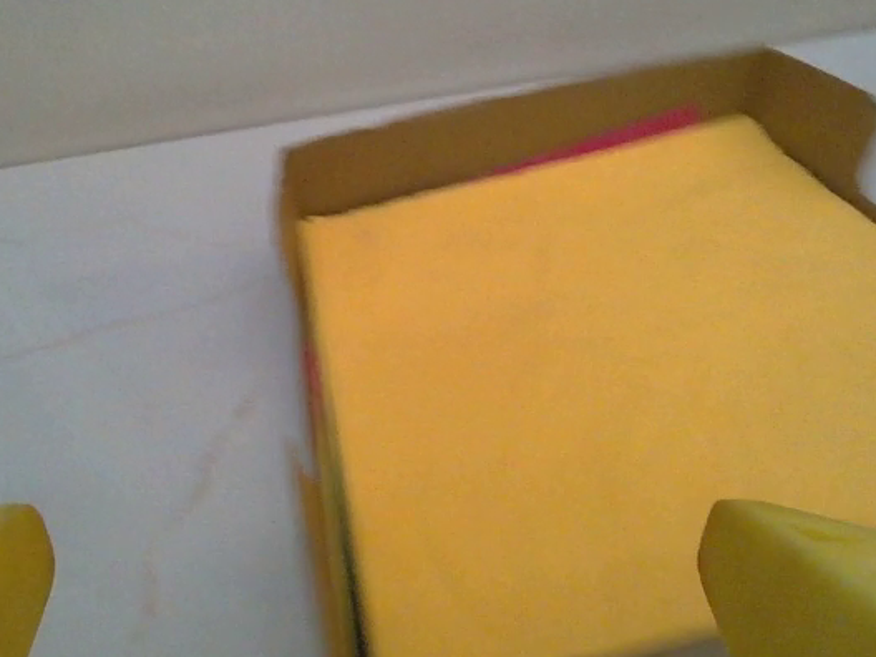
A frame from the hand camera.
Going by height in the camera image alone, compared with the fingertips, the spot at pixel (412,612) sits lower.
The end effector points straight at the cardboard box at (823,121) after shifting 17.1 cm right and 2.5 cm up.
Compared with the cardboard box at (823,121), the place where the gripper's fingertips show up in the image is lower.
